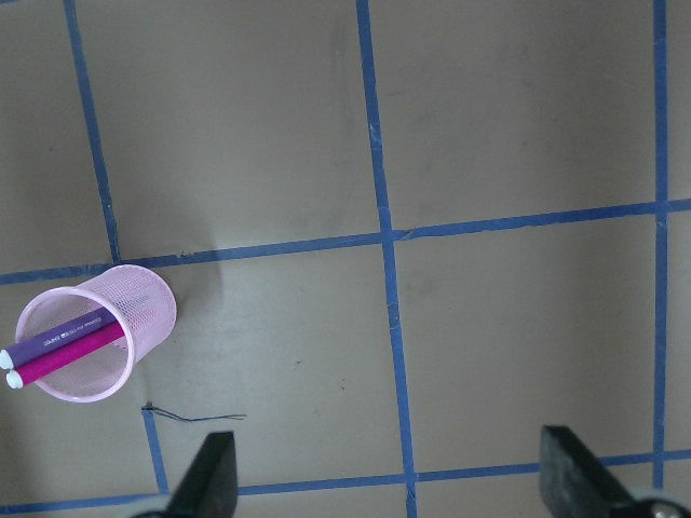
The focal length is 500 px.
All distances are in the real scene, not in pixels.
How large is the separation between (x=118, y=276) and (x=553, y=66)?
40.1cm

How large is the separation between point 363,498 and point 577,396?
0.23 m

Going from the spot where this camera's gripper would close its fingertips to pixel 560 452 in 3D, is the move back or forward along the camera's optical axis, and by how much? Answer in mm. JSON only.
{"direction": "back", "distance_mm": 29}

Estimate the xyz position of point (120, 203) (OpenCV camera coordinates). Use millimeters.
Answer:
(-203, -50, 448)

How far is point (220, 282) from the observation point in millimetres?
458

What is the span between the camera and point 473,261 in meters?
0.45

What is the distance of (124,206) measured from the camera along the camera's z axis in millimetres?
448

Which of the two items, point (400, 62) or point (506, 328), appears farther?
point (506, 328)

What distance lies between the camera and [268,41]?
41.6 centimetres

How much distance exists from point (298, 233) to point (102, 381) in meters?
0.20

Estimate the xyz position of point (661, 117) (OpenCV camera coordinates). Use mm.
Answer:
(261, -118, 416)

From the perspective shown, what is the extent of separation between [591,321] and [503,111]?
0.20m

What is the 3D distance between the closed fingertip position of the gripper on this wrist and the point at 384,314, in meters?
0.30

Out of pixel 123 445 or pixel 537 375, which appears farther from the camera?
pixel 123 445

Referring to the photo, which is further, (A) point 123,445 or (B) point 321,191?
(A) point 123,445

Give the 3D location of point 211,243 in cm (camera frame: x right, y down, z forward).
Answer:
(-12.3, -1.4, 45.1)

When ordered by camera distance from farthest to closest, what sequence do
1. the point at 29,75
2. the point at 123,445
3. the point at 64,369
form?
the point at 123,445, the point at 29,75, the point at 64,369

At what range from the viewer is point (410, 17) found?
40.9 centimetres

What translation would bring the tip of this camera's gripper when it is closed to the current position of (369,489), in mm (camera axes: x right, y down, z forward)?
(10, 169, 333)

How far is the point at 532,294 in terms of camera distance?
0.45m

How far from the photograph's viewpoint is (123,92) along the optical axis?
42.9cm

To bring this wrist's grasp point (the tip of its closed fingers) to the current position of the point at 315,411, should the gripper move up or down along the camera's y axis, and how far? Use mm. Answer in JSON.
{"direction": "down", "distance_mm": 88}

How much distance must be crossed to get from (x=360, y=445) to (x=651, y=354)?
282mm

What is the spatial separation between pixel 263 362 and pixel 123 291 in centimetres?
14.2

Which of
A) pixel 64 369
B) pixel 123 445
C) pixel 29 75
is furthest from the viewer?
pixel 123 445

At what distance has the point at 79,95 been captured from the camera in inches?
16.96

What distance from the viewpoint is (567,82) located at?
414 millimetres
